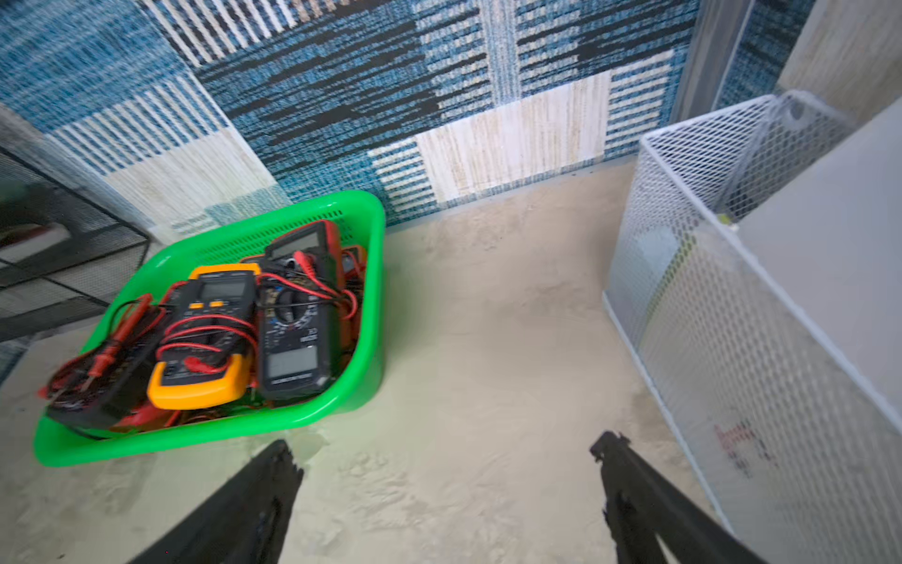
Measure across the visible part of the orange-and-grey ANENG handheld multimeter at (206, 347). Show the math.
True span ≈ 14.2 cm
Edges: (193, 409), (226, 264)
Span in the image = √((226 − 193)² + (409 − 264)²) = 149 px
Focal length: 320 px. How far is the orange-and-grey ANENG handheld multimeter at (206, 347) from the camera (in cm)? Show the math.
Depth = focal length × true span / span in the image = 320 × 14.2 / 149 = 30.5 cm
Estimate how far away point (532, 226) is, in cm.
42.3
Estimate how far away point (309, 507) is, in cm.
30.7
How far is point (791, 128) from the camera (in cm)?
20.2
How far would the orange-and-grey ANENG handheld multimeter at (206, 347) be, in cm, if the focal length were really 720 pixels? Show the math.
Depth = focal length × true span / span in the image = 720 × 14.2 / 149 = 68.6 cm
